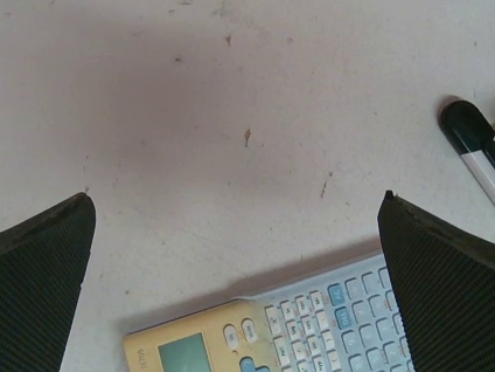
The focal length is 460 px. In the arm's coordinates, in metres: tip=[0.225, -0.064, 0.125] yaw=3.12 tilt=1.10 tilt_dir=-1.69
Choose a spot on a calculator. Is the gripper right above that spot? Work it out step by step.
Calculator: pixel (308, 353)
Going straight down, the gripper lands at: (198, 224)
Offset right in the image ≈ 0.058 m
Offset up in the image ≈ -0.069 m
Image right, in the arm's axes = (cos(yaw), sin(yaw)) = (cos(3.12), sin(3.12)) = (-1.000, 0.022)
Image up, in the arm's axes = (-sin(yaw), cos(yaw)) = (-0.022, -1.000)
Move = offset right · image right + offset up · image up = 0.058 · (-1.000, 0.022) + (-0.069) · (-0.022, -1.000) = (-0.056, 0.070) m
New position = tip + move = (0.225, -0.064) + (-0.056, 0.070) = (0.169, 0.006) m
Length of the move = √((-0.056)² + 0.070²) = 0.090 m
Lined up (within 0.02 m)? 0.090 ≥ 0.02, so no
